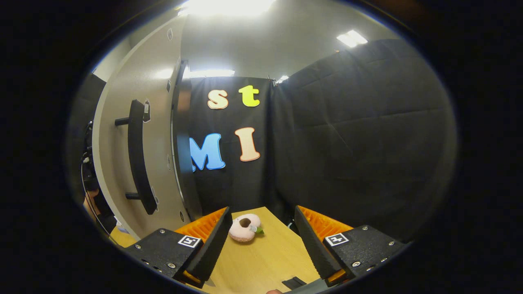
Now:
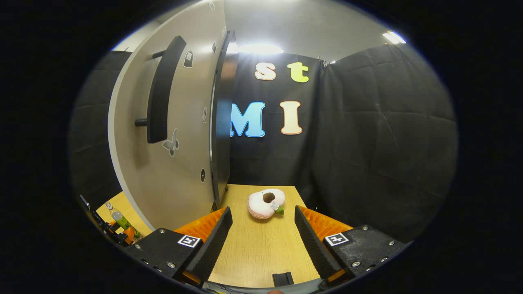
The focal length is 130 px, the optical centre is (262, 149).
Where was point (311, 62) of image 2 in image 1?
[261, 83]
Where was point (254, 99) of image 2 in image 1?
[210, 130]
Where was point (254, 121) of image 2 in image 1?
[213, 153]
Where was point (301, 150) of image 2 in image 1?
[263, 173]
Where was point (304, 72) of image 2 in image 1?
[255, 95]
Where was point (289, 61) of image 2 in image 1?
[240, 86]
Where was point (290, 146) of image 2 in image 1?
[252, 171]
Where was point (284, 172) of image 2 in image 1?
[252, 196]
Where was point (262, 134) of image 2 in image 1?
[223, 165]
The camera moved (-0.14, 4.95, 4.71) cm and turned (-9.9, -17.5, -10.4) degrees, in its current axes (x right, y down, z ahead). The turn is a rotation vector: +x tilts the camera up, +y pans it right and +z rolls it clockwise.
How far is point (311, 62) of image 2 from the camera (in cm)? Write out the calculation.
Same point in image 1: (261, 83)
Lens distortion: too large to triangulate
Depth by eye: about 88.1 cm
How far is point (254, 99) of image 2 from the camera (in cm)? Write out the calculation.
Same point in image 1: (210, 130)
Lens distortion: too large to triangulate
Depth by eye: about 86.6 cm
